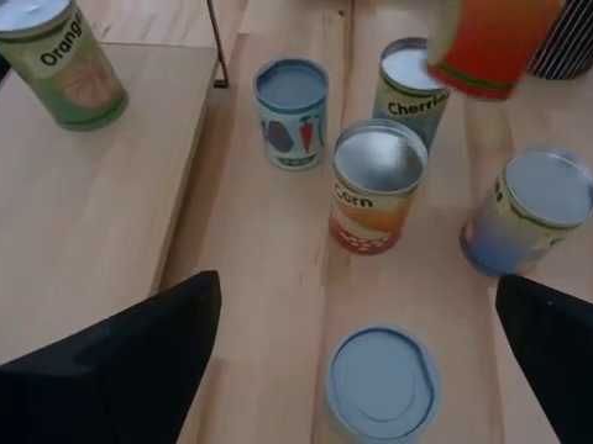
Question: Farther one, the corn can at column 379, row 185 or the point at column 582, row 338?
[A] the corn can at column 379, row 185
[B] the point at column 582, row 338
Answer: A

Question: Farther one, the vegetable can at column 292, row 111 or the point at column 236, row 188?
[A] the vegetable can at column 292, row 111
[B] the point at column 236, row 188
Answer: B

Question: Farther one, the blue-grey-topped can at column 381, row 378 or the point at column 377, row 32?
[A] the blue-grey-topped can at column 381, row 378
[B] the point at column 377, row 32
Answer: B

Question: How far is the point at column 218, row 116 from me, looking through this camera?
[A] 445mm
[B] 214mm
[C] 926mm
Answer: A

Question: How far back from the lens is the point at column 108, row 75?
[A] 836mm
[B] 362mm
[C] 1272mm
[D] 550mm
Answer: B

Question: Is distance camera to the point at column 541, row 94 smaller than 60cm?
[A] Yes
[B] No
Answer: A

